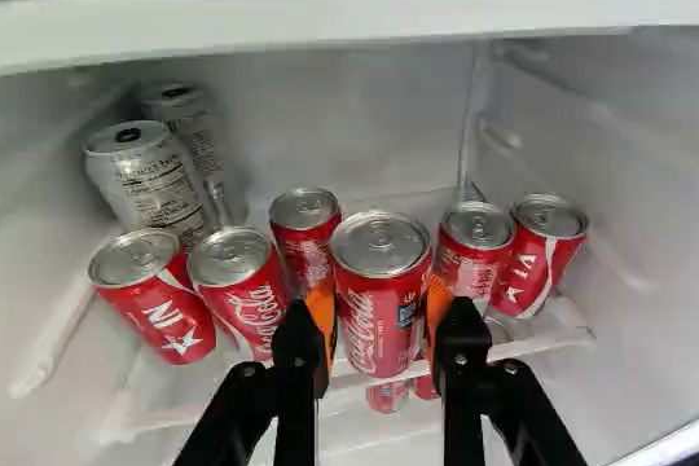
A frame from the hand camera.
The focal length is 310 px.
Question: Depth to the red can, please.
Answer: The depth is 177 millimeters.

Question: What does the red can measure across?
Answer: It's about 46 millimeters across.

